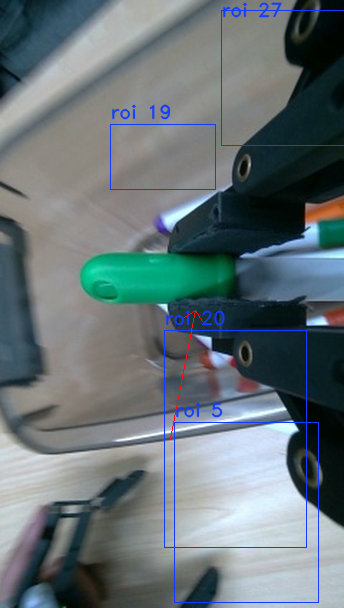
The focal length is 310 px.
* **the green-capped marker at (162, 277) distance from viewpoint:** 0.101 metres
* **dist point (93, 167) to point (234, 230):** 0.154 metres
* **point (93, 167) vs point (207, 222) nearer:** point (207, 222)
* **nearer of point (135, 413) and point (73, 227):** point (135, 413)
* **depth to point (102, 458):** 0.271 metres
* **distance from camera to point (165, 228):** 0.251 metres
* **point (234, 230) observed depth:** 0.074 metres
